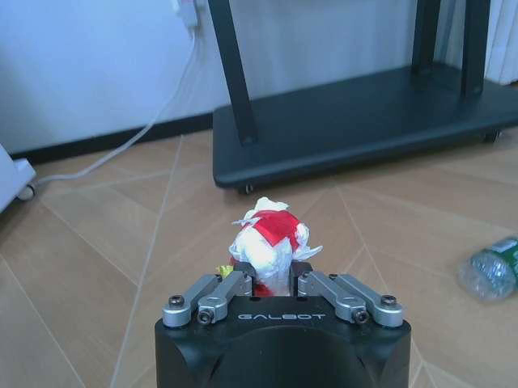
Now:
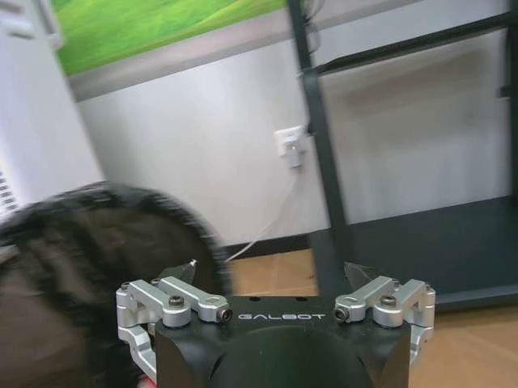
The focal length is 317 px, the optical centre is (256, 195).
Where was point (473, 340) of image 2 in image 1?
[360, 193]
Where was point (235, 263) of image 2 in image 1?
[134, 148]
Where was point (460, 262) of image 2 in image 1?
[358, 123]
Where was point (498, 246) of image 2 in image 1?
[394, 107]
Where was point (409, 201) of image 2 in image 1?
[318, 72]
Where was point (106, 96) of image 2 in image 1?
out of view
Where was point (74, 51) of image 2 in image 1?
out of view
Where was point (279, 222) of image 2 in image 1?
[181, 98]
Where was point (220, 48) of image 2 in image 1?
out of view
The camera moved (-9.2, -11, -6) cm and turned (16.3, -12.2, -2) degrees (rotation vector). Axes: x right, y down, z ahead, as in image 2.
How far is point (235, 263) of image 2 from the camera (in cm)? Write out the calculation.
In image 1: (134, 148)
Lens distortion: small
With the camera's turn undone = (134, 148) rotated by (-16.3, 12.2, 2) degrees = (207, 236)
Parallax in x = 207 − 235 = -28 px
Pixels from centre = 207 − 256 = -49 px
Depth = (focal length × move right − pixels from centre × move ahead) ÷ parallax = (317 × (-9.2) − (-49) × (-6)) ÷ (-28) = (-2916.4 − 294) ÷ (-28) = -3210.4 ÷ (-28) = 114.7 cm
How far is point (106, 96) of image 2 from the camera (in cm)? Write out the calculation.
In image 1: out of view, so can't triangulate
Depth by eye ≈ 106.3 cm
